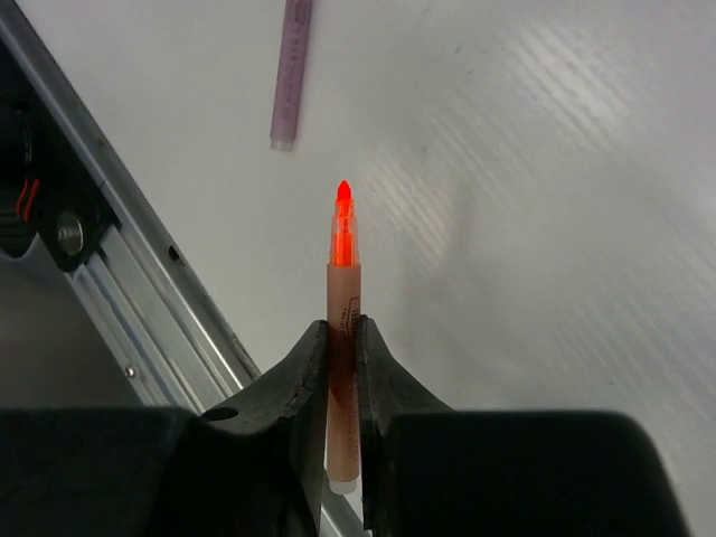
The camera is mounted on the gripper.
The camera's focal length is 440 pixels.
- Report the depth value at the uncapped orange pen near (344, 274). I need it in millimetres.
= 137
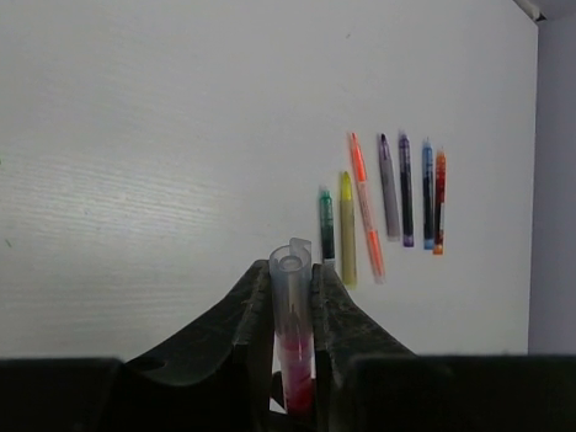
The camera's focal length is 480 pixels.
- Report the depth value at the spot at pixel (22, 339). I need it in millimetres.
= 255
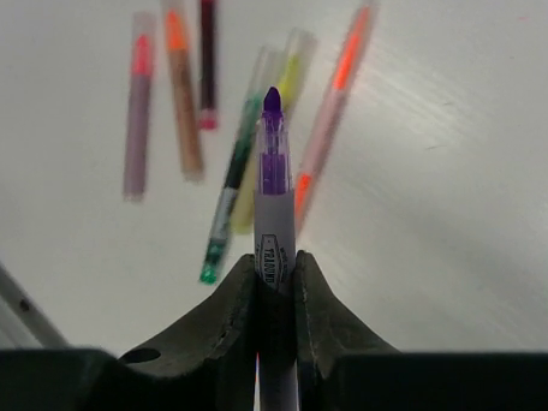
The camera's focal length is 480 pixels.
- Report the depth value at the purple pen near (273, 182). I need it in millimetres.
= 128
